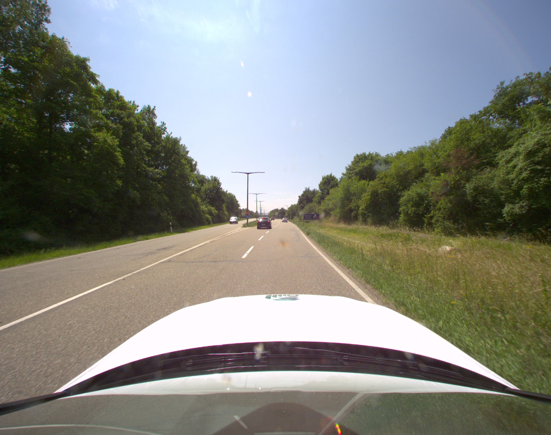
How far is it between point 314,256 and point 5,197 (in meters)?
16.3

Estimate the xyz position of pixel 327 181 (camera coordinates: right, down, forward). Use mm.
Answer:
(12128, -8542, 51991)

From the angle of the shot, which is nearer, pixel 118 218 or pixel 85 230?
pixel 85 230

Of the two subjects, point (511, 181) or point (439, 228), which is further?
point (439, 228)

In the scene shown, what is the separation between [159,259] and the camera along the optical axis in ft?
26.0

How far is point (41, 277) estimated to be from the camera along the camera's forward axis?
19.3 ft

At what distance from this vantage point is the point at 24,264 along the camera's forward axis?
25.6ft

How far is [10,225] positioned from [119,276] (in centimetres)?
1172

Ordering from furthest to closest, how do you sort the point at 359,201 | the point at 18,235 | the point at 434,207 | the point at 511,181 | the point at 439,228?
the point at 359,201, the point at 434,207, the point at 439,228, the point at 511,181, the point at 18,235

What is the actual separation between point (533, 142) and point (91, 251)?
24081mm

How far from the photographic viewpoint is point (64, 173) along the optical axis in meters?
14.0

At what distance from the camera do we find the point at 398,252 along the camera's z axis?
20.5 ft

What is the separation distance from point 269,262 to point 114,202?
1938 cm

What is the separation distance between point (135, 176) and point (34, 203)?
41.5 ft

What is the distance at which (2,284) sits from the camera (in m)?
5.26

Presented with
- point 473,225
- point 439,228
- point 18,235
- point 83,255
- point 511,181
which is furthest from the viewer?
point 439,228

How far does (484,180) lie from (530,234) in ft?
13.1

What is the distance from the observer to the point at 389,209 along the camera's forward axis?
24240mm

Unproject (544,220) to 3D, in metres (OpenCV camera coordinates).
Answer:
(14.53, 0.21, 11.29)

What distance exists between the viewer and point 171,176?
28284mm

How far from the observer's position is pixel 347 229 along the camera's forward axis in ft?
68.0

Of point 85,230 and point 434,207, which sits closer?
point 85,230

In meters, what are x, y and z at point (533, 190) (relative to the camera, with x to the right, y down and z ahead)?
(13.36, -1.35, 10.86)
